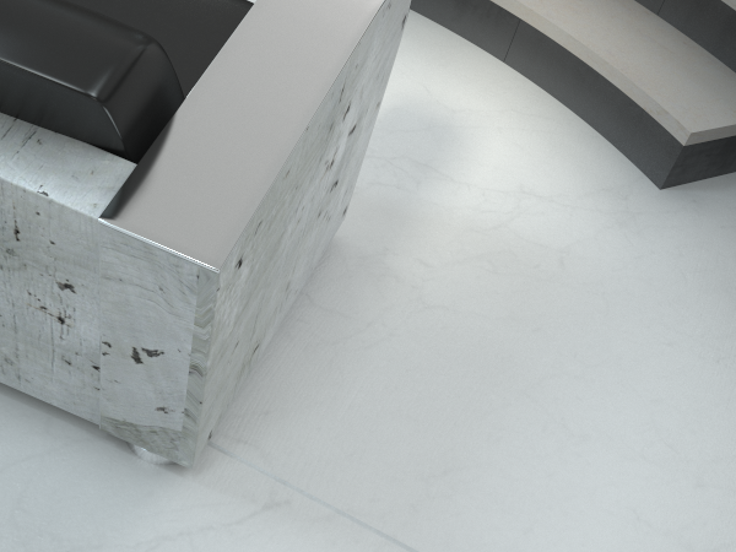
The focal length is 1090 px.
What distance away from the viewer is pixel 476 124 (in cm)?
251

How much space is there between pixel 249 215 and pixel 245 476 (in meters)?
0.56

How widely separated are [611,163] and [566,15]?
0.41 meters

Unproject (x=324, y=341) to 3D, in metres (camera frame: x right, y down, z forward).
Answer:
(-0.07, 0.11, 1.92)

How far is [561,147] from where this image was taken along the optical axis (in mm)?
2533

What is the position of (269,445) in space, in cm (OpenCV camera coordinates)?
(-15, 26, 174)

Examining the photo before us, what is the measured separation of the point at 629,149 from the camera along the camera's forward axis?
8.39 ft

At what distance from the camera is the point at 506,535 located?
1729mm

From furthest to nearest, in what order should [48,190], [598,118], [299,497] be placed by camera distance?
[598,118], [299,497], [48,190]

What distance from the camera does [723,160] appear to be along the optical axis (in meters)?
2.57

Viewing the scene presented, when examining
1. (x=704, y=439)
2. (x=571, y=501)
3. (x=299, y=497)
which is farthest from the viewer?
(x=704, y=439)

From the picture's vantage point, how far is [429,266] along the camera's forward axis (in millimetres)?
2125

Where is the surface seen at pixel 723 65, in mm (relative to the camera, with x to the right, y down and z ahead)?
(899, -531, 2668)

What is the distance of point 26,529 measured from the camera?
5.09 feet

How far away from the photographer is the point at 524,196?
2.36m

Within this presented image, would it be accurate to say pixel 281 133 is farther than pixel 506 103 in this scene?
No

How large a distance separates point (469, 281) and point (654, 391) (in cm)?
41

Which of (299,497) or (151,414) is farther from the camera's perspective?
(299,497)

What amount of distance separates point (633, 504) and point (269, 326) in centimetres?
68

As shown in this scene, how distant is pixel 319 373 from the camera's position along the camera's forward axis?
1869mm

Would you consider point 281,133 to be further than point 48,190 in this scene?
Yes

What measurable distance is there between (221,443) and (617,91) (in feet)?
4.42

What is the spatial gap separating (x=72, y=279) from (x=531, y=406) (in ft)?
2.92
